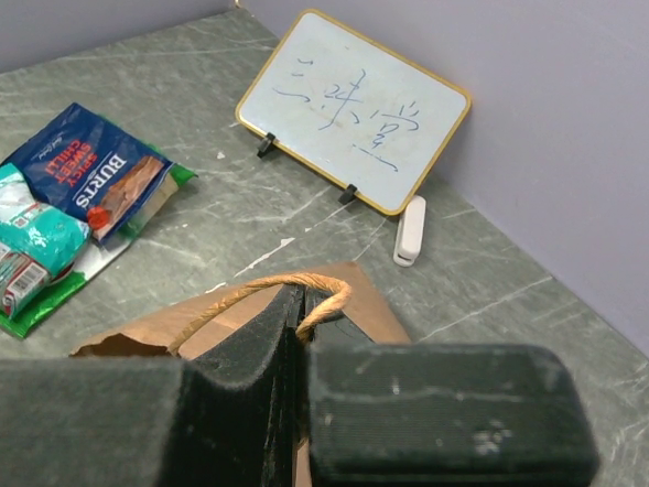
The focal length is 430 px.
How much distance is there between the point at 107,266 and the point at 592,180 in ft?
2.004

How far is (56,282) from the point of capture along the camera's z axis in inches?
19.35

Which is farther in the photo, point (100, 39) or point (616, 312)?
point (100, 39)

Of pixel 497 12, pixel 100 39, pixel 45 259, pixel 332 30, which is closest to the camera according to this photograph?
pixel 45 259

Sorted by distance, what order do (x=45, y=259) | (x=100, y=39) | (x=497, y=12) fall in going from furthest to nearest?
(x=100, y=39) → (x=497, y=12) → (x=45, y=259)

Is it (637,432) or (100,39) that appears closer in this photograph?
(637,432)

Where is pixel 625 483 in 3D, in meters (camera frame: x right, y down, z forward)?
(0.344, 0.274, 0.497)

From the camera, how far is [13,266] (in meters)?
0.467

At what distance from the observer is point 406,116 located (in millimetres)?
623

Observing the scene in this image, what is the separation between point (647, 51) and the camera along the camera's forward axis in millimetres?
432

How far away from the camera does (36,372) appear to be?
3.7cm

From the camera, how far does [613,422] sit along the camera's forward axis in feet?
1.749

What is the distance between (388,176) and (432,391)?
1.955 ft

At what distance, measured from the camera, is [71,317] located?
1.594 ft

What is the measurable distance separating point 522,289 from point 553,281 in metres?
0.058

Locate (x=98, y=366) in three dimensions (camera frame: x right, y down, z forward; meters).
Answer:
(-0.020, 0.011, 0.038)

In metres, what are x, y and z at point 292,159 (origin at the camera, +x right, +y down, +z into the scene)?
(-0.050, -0.131, 0.673)

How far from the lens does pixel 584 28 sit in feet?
1.517

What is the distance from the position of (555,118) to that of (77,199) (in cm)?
60.6

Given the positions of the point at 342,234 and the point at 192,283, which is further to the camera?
the point at 342,234

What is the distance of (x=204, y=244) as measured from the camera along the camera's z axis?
56.6cm

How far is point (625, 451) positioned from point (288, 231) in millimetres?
494

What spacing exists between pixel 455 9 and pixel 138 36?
55.5 cm
